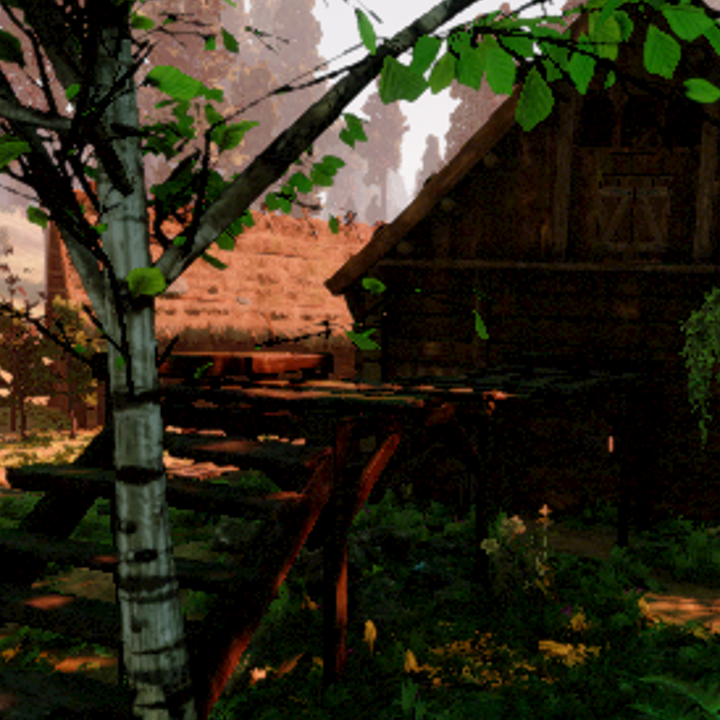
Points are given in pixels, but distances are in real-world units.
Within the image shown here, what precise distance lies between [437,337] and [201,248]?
11041 mm

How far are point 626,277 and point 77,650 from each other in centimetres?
891

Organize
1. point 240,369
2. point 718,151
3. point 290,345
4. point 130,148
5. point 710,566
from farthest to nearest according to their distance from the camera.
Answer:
1. point 290,345
2. point 718,151
3. point 710,566
4. point 240,369
5. point 130,148

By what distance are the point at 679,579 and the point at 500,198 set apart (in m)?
7.29

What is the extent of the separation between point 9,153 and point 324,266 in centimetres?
3266

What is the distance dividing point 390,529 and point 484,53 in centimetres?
632

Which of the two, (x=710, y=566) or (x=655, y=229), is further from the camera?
(x=655, y=229)

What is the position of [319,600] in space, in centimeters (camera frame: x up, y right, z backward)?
(-184, -30, -636)

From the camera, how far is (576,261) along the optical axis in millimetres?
12679

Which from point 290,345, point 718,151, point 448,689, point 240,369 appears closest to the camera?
point 448,689

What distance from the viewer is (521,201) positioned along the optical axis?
1307cm

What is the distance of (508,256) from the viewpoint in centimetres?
1317

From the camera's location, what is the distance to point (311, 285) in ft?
111

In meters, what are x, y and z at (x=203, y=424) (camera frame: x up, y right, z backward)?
(-0.39, -0.85, -4.99)

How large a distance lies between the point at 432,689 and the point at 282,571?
1164 millimetres

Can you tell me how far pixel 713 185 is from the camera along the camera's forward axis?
1166cm

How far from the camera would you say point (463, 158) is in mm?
12890

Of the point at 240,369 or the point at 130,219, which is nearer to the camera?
the point at 130,219

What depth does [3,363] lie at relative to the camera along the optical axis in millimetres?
25203

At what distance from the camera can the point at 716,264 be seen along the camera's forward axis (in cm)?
1175

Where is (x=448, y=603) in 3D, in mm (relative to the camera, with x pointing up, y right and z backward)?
(-1768, 637, -5924)

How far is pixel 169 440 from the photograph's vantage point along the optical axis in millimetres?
4880

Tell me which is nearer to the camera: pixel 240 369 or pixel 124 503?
pixel 124 503
